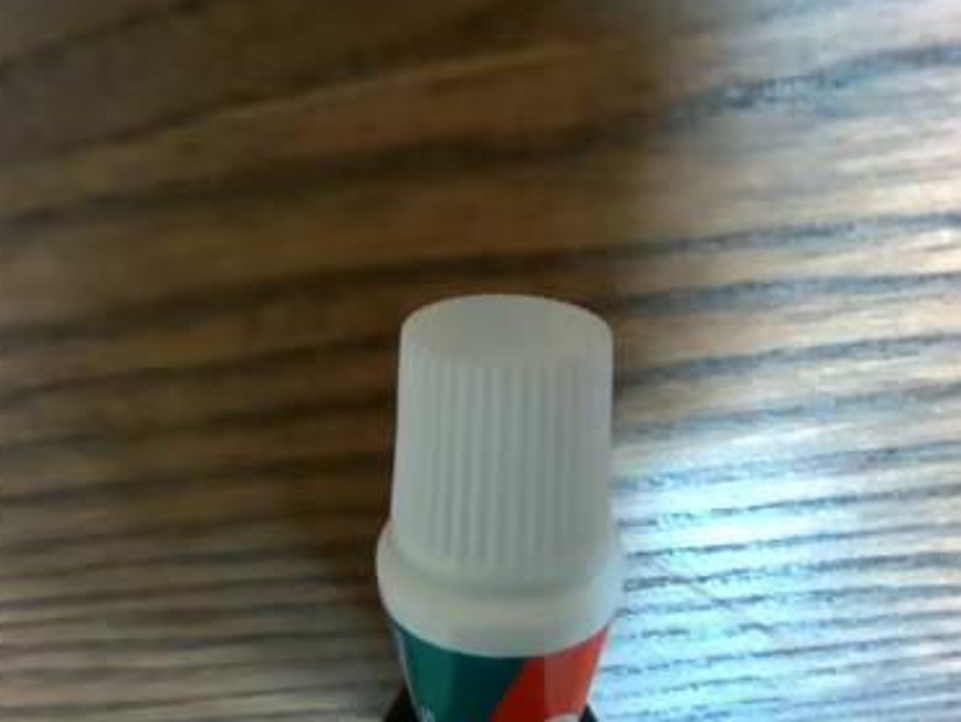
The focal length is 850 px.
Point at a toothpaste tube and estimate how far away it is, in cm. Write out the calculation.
Pixel: (498, 564)
Edge pixels: (384, 592), (618, 592)
Apparent span = 618 - 384 = 234 px
Real span ≈ 1.9 cm
Distance from the camera = focal length * real span / apparent span = 850 * 1.9 / 234 = 6.9 cm
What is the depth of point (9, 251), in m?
0.07
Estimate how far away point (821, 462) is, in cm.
8.3
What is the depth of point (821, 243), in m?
0.07
